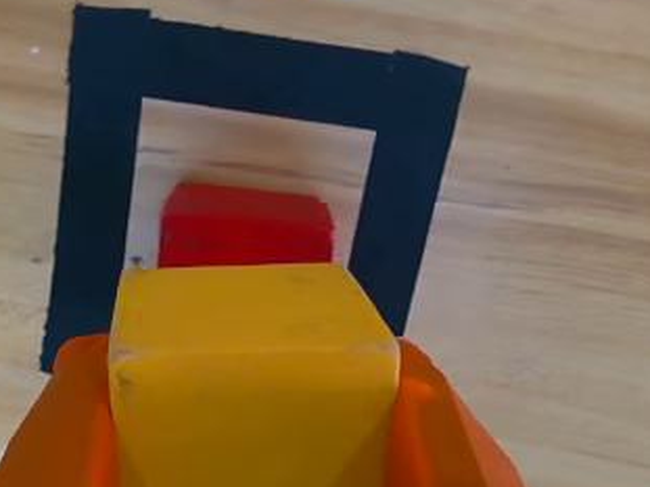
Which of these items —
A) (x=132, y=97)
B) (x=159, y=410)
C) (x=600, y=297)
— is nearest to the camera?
(x=159, y=410)

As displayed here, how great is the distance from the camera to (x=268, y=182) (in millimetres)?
225

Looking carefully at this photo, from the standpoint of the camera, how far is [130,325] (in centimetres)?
12.3

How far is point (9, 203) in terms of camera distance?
8.65 inches

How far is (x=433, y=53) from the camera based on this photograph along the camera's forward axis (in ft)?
0.726

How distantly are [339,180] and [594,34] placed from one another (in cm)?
7.3

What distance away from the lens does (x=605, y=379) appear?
246 millimetres

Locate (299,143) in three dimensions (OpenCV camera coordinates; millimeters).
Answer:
(-7, -26, 223)

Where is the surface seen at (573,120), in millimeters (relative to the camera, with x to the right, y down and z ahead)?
(64, -32, 228)

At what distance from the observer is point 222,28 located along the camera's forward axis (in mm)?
215

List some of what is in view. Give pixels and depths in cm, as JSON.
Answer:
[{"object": "yellow cube", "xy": [251, 408], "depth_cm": 11.7}, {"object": "red cube", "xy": [247, 226], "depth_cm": 19.2}]

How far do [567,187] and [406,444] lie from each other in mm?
135

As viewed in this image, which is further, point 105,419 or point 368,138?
point 368,138

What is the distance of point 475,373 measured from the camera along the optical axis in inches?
9.54

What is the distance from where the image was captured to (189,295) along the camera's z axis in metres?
0.134

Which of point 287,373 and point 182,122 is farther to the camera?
point 182,122

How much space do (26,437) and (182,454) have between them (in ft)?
0.075
